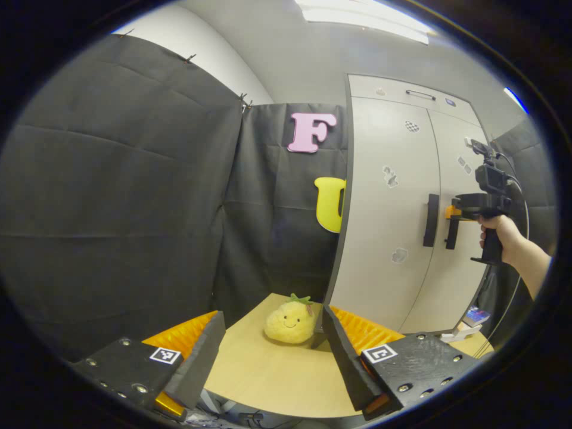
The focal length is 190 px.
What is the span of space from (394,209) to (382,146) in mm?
218

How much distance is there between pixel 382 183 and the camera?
1.665 feet

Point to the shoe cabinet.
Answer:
(385, 220)

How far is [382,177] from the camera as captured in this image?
0.507 metres

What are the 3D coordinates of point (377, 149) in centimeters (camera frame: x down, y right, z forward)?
(-22.6, 28.4, 50.7)

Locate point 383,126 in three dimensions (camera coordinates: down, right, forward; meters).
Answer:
(-0.322, 0.320, 0.497)

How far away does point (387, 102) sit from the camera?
19.10 inches

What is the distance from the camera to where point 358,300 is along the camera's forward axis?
1.705 feet

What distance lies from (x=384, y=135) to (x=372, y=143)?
0.195 feet

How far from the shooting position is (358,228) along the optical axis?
0.532m

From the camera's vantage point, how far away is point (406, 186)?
484 mm

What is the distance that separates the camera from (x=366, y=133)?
515 millimetres

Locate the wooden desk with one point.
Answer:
(273,381)

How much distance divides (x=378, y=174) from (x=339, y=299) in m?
0.451

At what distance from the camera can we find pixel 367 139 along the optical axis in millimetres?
514

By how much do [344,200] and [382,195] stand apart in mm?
116

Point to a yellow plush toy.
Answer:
(291, 322)
